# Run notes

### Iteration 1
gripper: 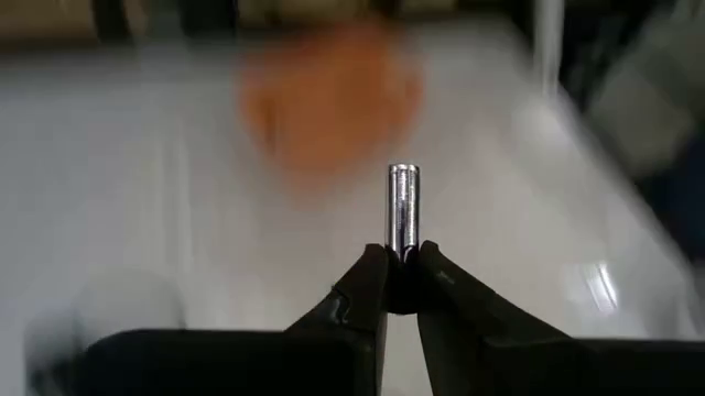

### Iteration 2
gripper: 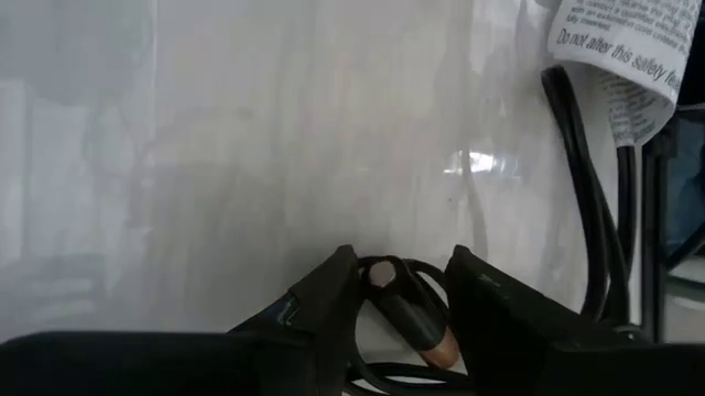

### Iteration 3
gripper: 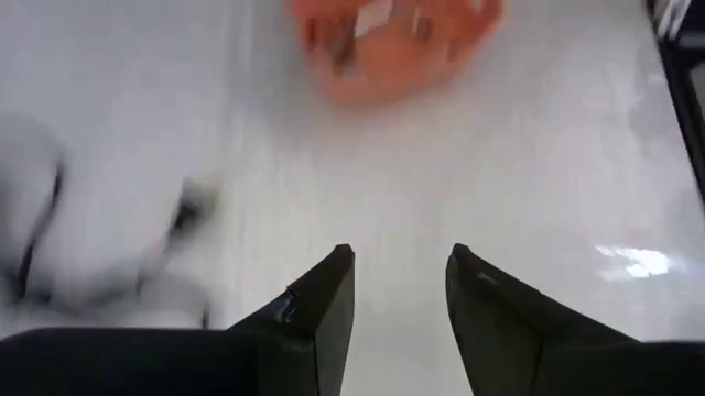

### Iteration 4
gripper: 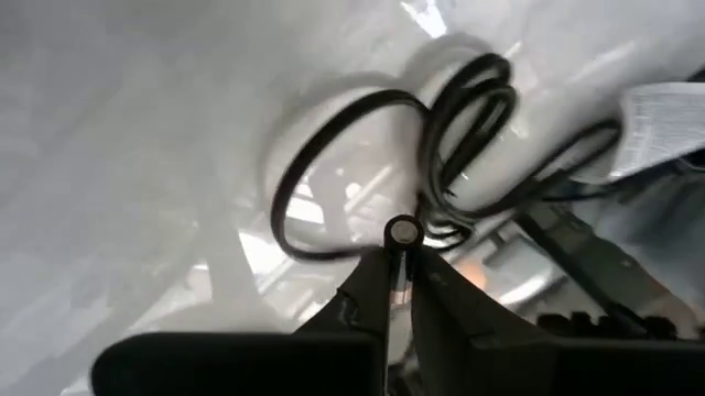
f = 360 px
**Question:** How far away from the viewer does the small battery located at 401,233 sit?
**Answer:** 9.8 centimetres

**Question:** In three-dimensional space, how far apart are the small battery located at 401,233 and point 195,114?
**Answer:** 6.5 centimetres

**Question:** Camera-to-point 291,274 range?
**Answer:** 18.6 centimetres

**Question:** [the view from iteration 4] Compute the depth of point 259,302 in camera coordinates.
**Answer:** 19.4 centimetres

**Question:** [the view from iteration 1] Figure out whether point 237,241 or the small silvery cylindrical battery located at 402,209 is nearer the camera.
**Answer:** The small silvery cylindrical battery located at 402,209

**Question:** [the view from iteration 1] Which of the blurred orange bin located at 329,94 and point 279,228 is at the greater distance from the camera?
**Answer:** The blurred orange bin located at 329,94

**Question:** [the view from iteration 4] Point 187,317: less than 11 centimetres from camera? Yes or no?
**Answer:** No

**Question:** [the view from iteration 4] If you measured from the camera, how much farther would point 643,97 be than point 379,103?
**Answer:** 6.4 centimetres

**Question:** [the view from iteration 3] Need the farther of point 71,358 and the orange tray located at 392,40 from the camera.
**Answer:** The orange tray located at 392,40

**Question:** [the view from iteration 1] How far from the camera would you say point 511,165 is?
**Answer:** 33.8 centimetres

